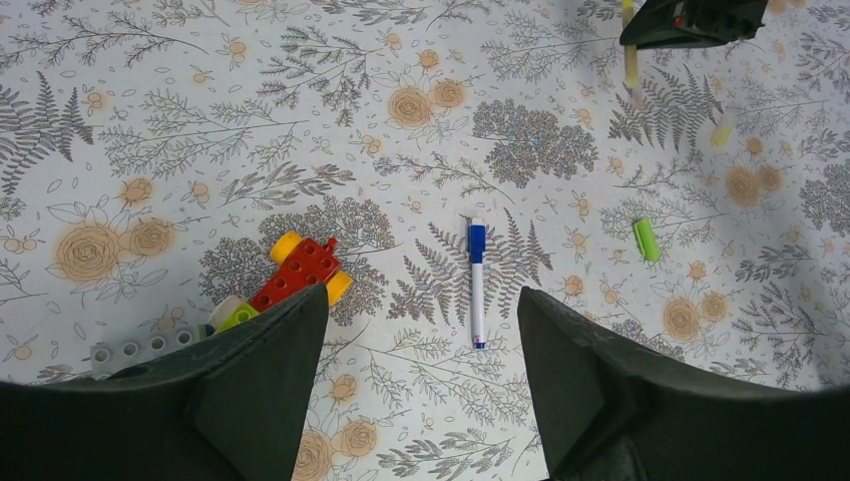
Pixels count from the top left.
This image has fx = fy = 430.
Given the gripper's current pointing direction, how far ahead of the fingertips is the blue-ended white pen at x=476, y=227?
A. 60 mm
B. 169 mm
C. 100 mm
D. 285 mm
B. 169 mm
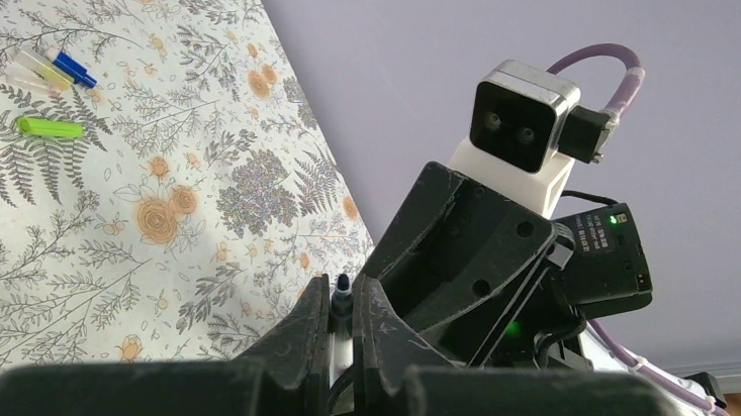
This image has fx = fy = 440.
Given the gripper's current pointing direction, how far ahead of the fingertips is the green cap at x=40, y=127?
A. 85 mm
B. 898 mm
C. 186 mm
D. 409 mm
C. 186 mm
